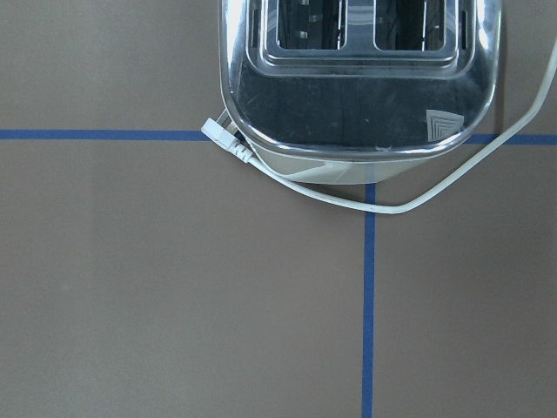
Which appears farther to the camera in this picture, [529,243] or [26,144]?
[26,144]

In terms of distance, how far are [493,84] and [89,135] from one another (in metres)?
0.365

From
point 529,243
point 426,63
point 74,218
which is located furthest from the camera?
point 74,218

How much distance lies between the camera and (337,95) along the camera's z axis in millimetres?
215

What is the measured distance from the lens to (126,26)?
41.2 centimetres

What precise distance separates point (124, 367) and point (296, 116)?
0.325 metres

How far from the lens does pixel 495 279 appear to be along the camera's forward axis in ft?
1.266

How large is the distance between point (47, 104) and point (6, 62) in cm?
6.5

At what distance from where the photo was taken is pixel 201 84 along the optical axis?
40.6cm

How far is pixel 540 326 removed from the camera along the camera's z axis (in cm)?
38.3

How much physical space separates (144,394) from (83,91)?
31.3 cm

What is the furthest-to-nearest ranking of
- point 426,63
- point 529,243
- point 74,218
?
1. point 74,218
2. point 529,243
3. point 426,63

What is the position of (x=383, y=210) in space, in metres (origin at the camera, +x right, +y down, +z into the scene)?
(0.101, 0.000, 0.388)

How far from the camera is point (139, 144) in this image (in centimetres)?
40.9

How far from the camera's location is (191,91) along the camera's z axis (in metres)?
0.406

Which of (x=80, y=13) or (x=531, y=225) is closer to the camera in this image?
(x=531, y=225)

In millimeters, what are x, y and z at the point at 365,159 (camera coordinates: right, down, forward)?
(48, -28, 221)

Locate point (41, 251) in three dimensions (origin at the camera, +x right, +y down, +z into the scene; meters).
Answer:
(-0.242, 0.041, 0.412)

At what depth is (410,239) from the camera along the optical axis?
1.284ft

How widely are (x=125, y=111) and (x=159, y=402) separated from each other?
29.5 cm

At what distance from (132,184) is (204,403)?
23.1 centimetres

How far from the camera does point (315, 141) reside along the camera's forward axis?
0.218 metres
